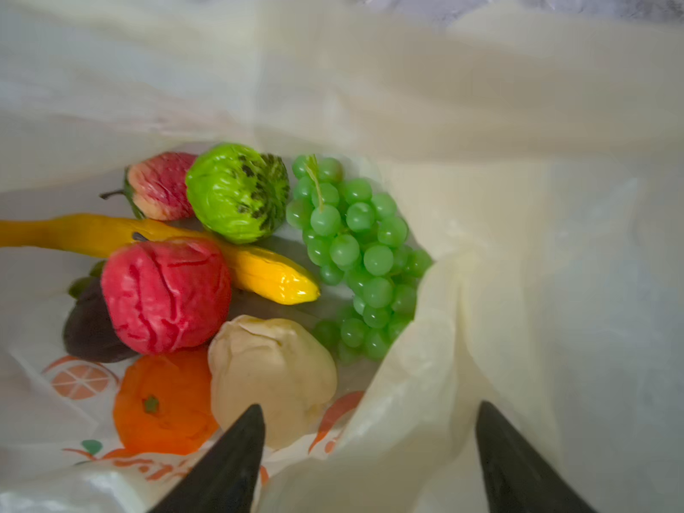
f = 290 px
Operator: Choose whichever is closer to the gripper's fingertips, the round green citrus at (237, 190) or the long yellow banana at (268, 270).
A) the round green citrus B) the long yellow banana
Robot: B)
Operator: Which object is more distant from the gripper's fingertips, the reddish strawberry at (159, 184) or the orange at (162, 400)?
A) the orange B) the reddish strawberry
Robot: B)
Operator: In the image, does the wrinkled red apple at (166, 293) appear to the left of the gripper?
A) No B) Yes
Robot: B)
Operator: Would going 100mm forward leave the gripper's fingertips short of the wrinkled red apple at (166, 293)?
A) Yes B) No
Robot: B)
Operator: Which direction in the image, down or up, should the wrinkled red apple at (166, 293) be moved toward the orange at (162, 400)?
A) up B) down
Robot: B)
